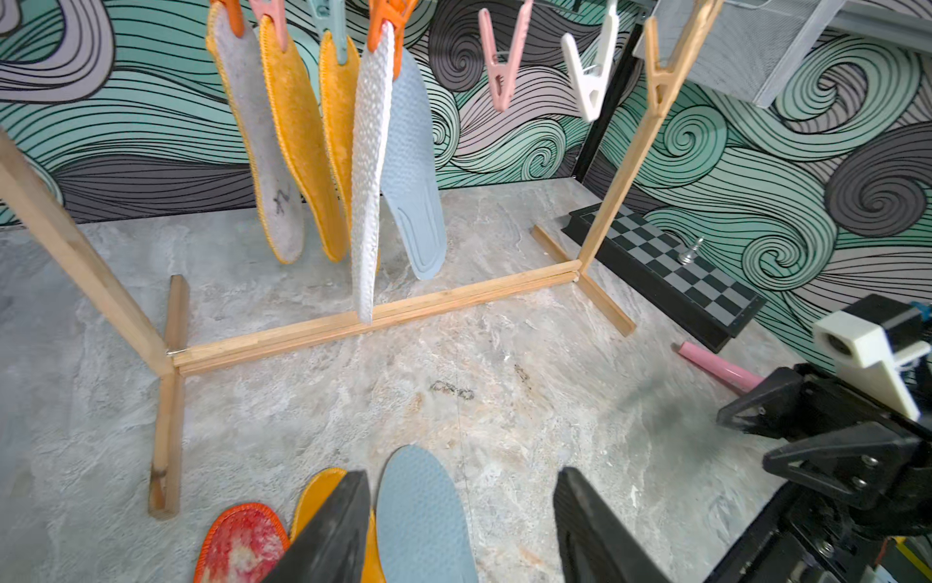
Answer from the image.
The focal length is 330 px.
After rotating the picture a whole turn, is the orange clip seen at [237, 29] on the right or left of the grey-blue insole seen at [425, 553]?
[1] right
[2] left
[2] left
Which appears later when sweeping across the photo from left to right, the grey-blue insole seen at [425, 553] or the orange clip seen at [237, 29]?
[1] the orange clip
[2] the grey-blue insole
[2] the grey-blue insole
